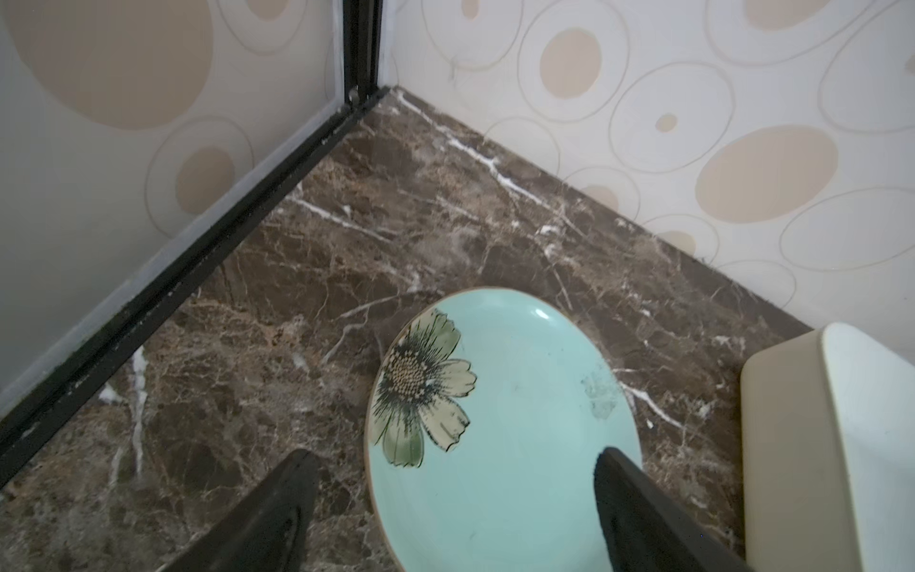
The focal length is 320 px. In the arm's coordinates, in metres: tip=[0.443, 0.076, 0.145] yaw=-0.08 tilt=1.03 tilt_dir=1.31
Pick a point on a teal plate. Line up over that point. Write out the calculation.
Teal plate: pixel (497, 406)
Where the gripper would land: (391, 481)
Error right in the image ≈ 0.076 m
Error up in the image ≈ 0.045 m
Image right, in the arm's axes = (cos(yaw), sin(yaw)) = (cos(-0.08), sin(-0.08)) = (0.997, -0.080)
Image up, in the arm's axes = (-sin(yaw), cos(yaw)) = (0.080, 0.997)
Move = error right × image right + error up × image up = 0.076 × (0.997, -0.080) + 0.045 × (0.080, 0.997) = (0.079, 0.039) m
Goal = tip + move = (0.443, 0.076) + (0.079, 0.039) = (0.522, 0.115) m
Distance to move = √(0.079² + 0.039²) = 0.088 m
Lined up already (within 0.02 m)? 0.088 ≥ 0.02, so no
